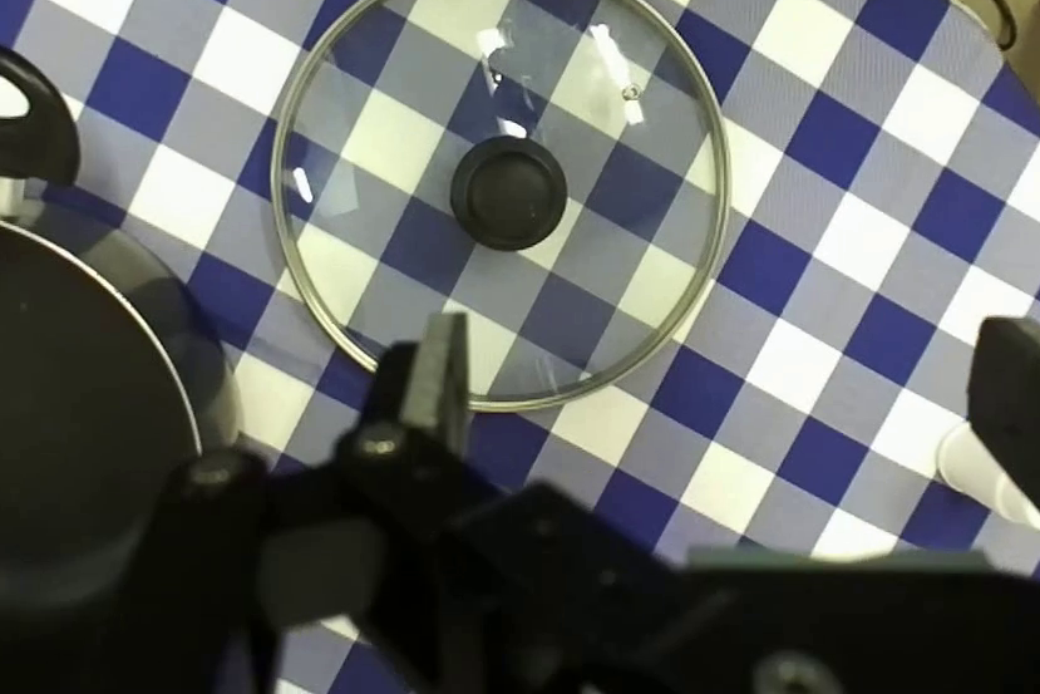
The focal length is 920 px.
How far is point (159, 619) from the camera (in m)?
0.085
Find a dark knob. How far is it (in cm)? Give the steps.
Position in the image: (511, 190)
Edges: (468, 152), (548, 233)
Apparent size = sqrt((548 - 468)^2 + (233 - 152)^2) = 114 px
Real size: about 5.9 cm
Depth = focal length * real size / apparent size = 920 * 5.9 / 114 = 47.6 cm
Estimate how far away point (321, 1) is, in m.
0.498
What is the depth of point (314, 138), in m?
0.504
